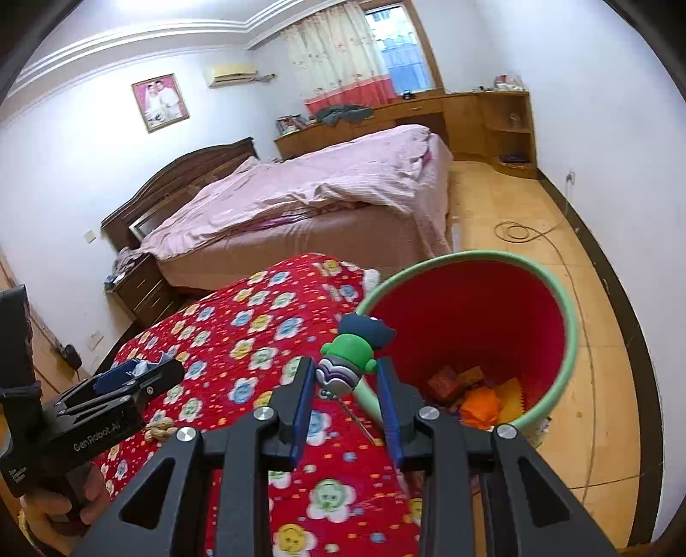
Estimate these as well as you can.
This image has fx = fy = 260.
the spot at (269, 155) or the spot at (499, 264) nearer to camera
The spot at (499, 264)
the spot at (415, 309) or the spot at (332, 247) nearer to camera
The spot at (415, 309)
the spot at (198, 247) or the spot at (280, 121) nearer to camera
The spot at (198, 247)
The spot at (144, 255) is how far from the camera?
About 1.56 m
